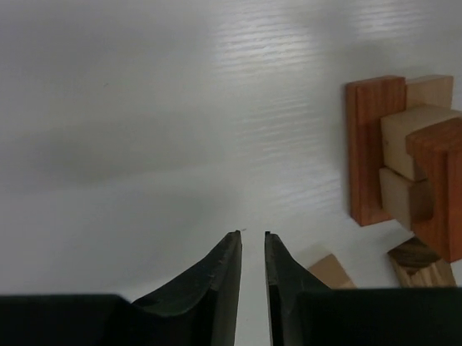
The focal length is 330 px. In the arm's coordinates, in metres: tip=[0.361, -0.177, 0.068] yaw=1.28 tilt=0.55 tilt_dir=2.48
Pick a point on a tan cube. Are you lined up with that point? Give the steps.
Tan cube: pixel (408, 200)
Spot straight below the gripper: (235, 198)
Error right in the image ≈ 0.087 m
Error up in the image ≈ 0.007 m
Image right, in the arm's axes = (cos(yaw), sin(yaw)) = (cos(1.28), sin(1.28)) = (0.287, 0.958)
Image up, in the arm's axes = (-sin(yaw), cos(yaw)) = (-0.958, 0.287)
Move = error right × image right + error up × image up = 0.087 × (0.287, 0.958) + 0.007 × (-0.958, 0.287) = (0.018, 0.085) m
New position = tip + move = (0.361, -0.177) + (0.018, 0.085) = (0.379, -0.092) m
Length of the move = √(0.018² + 0.085²) = 0.087 m
Lined up (within 0.02 m)? 0.087 ≥ 0.02, so no
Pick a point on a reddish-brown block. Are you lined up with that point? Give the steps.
Reddish-brown block: pixel (375, 98)
Spot straight below the gripper: (235, 198)
Error right in the image ≈ 0.076 m
Error up in the image ≈ 0.058 m
Image right, in the arm's axes = (cos(yaw), sin(yaw)) = (cos(1.28), sin(1.28)) = (0.287, 0.958)
Image up, in the arm's axes = (-sin(yaw), cos(yaw)) = (-0.958, 0.287)
Move = error right × image right + error up × image up = 0.076 × (0.287, 0.958) + 0.058 × (-0.958, 0.287) = (-0.034, 0.089) m
New position = tip + move = (0.361, -0.177) + (-0.034, 0.089) = (0.327, -0.088) m
Length of the move = √((-0.034)² + 0.089²) = 0.095 m
Lined up (within 0.02 m)? 0.095 ≥ 0.02, so no
